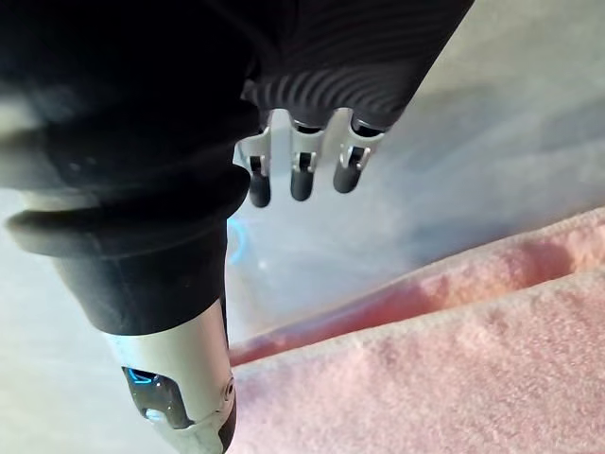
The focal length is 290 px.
**Question:** Can you tell how far the spot at pixel (x=468, y=70) is from the camera?
1. 32.2 cm 2. 17.8 cm 3. 9.9 cm 4. 5.4 cm
**Answer:** 2.

**Question:** Distance between the spot at pixel (x=306, y=128) and the spot at pixel (x=327, y=104) please
1. 3.9 cm 2. 5.5 cm
**Answer:** 1.

**Question:** Along the viewing direction, how far away is the spot at pixel (x=389, y=28)?
1. 6.2 cm 2. 3.2 cm
**Answer:** 1.

